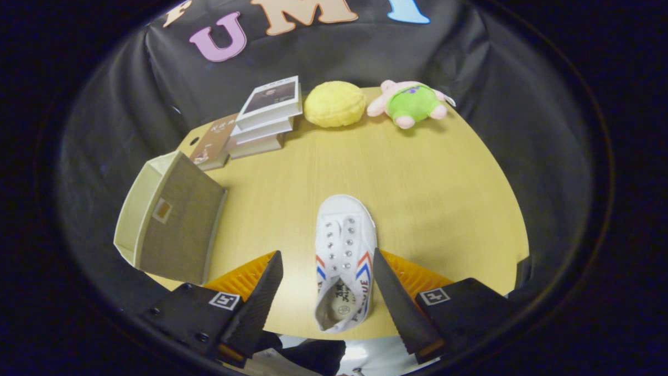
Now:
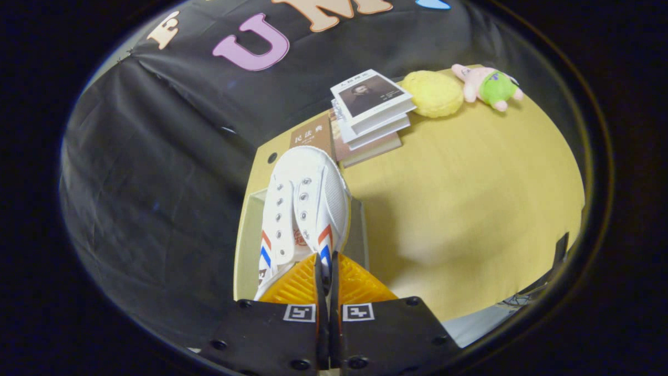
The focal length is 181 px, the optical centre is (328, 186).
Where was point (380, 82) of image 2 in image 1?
[288, 88]
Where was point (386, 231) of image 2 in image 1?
[232, 221]
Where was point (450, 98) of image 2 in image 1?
[341, 108]
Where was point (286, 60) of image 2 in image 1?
[240, 57]
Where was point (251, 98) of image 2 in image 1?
[200, 85]
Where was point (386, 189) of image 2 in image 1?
[247, 186]
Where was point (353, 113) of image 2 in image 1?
[245, 111]
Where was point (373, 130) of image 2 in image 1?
[255, 129]
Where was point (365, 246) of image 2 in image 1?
[213, 230]
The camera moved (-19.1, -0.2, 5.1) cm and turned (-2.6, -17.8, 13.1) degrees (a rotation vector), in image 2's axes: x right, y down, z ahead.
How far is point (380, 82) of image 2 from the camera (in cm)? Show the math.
In image 1: (288, 88)
Lens distortion: too large to triangulate
Depth by eye ≈ 41.9 cm
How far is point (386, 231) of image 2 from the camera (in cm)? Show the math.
In image 1: (232, 221)
Lens distortion: too large to triangulate
Depth by eye ≈ 35.4 cm
